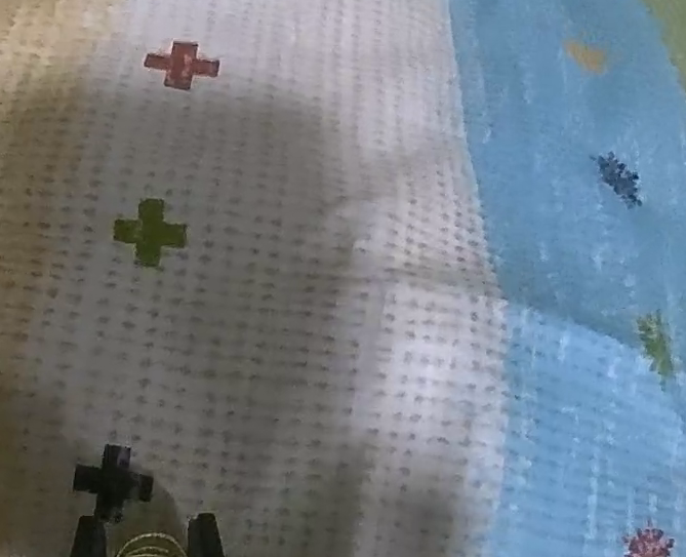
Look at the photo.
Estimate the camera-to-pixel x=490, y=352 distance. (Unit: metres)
0.149 meters.

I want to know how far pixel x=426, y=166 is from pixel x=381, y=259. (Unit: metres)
0.035 meters.

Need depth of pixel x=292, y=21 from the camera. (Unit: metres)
0.182 meters.

